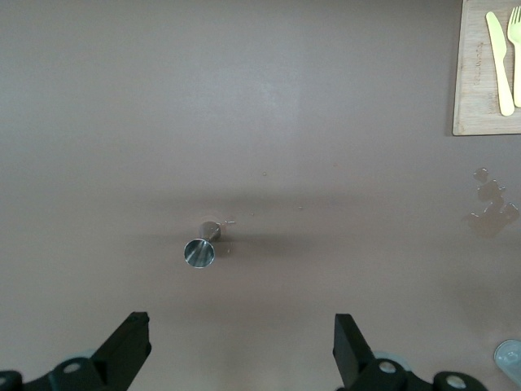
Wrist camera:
Input: What lateral offset separates the small silver jigger at (200,248) from the gripper's fingertips, in m? No need to be exact. Return JSON. Use signs: + is left.
Output: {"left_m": 0.10}
Input: How far is it, along the gripper's heading, from the fingertips to the small silver jigger at (200,248), in m? No need to be exact. Return JSON.
Output: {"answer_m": 0.36}
